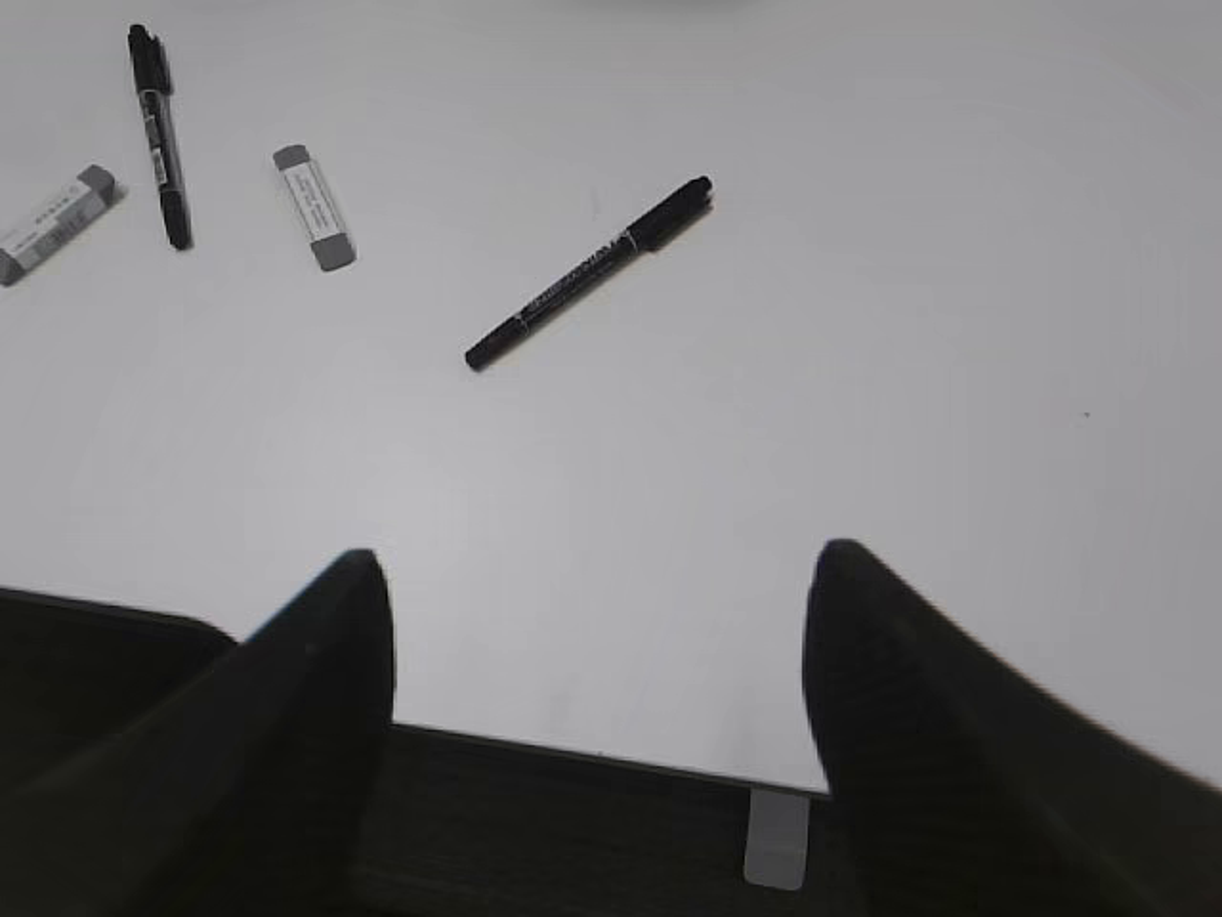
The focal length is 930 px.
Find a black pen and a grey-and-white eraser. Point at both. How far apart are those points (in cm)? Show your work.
Black pen: pixel (676, 211), depth: about 40.8 cm
Grey-and-white eraser: pixel (302, 176), depth: about 41.4 cm
Difference across the image: about 16.5 cm
Depth difference = 41.4 - 40.8 = 0.6 cm
Straight-line distance = sqrt(difference across the image^2 + depth difference^2) = sqrt(16.5^2 + 0.6^2) = 16.5 cm
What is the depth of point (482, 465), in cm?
36.0
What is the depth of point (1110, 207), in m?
0.422
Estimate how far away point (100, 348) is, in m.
0.384
